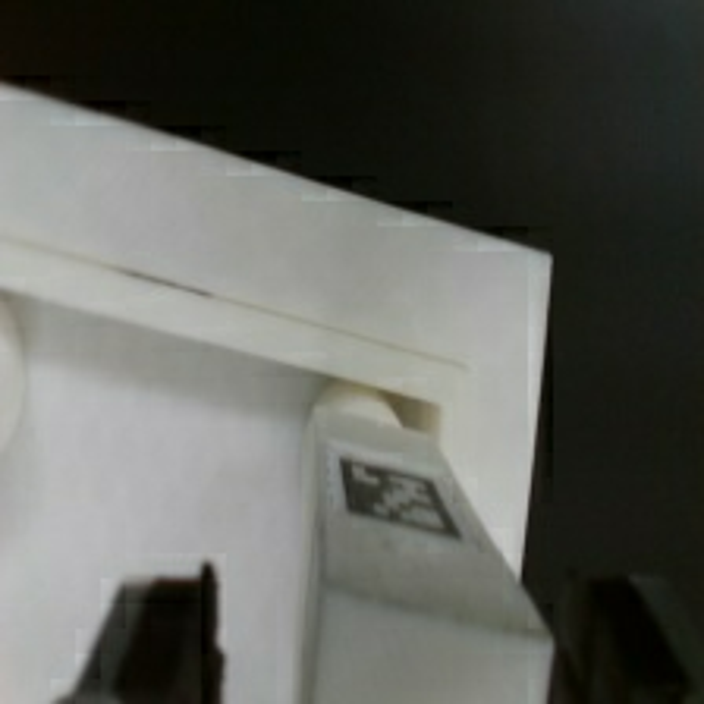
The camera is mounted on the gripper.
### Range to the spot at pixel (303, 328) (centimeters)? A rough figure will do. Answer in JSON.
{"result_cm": 13}

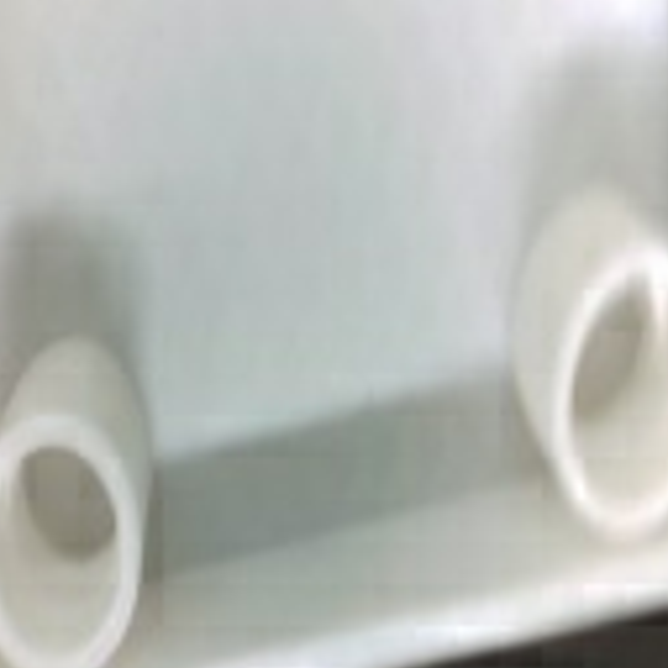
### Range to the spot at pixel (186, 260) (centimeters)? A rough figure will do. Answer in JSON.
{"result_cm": 18}

